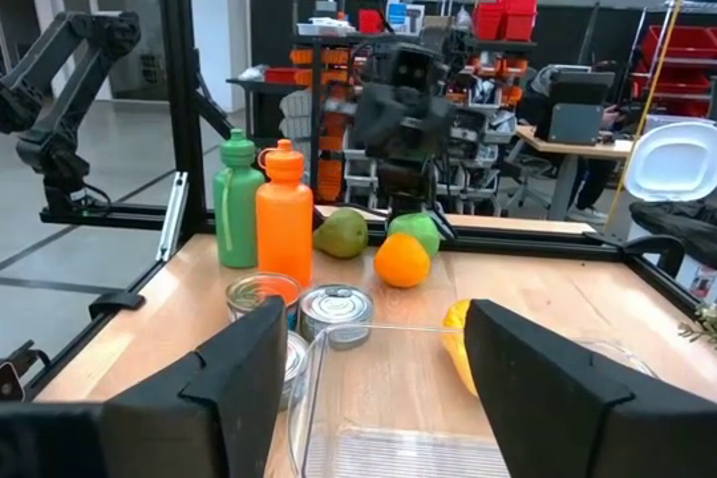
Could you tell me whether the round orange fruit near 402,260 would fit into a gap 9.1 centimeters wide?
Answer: Yes.
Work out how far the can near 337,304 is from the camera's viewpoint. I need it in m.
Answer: 0.489 meters.
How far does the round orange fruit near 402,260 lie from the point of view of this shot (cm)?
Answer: 56.9 centimeters.
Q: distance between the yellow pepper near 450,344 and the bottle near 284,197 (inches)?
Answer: 10.0 inches.
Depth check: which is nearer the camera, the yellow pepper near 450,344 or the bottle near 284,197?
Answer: The yellow pepper.
